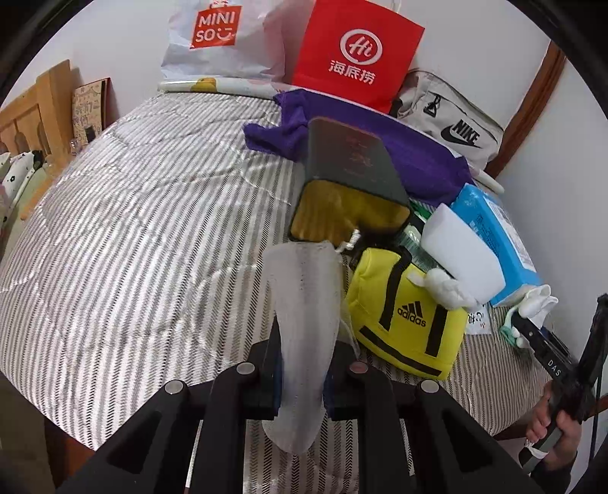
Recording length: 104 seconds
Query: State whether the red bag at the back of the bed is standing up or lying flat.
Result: The red bag is standing up, leaning back.
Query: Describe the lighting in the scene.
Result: Fairly even indoor light
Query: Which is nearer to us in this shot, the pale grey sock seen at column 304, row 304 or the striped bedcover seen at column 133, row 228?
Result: the pale grey sock
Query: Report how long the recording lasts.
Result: 104 seconds
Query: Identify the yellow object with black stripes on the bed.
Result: A yellow Adidas bag
